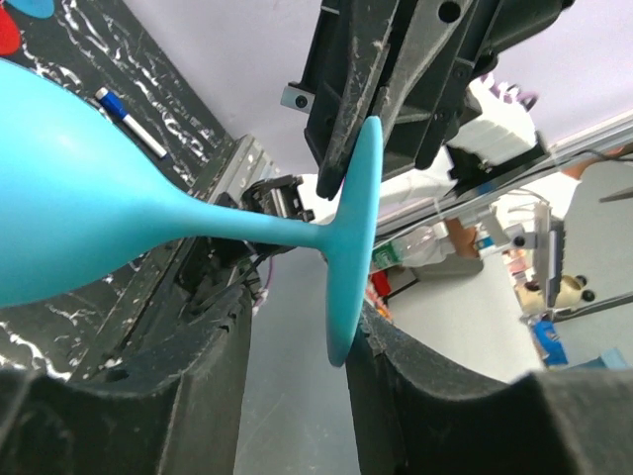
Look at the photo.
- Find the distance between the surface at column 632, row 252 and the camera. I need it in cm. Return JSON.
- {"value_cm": 273.2}
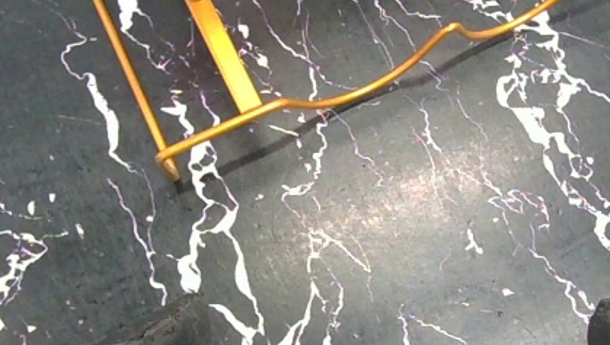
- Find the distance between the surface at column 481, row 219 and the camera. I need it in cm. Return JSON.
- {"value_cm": 35.9}
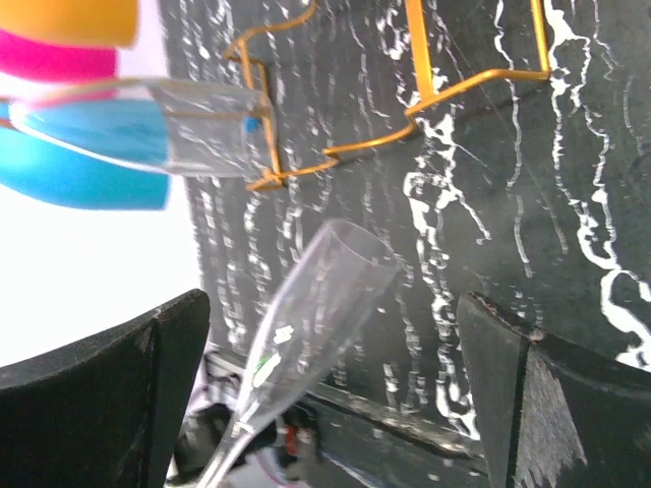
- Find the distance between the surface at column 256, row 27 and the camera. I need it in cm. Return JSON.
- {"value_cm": 53.4}
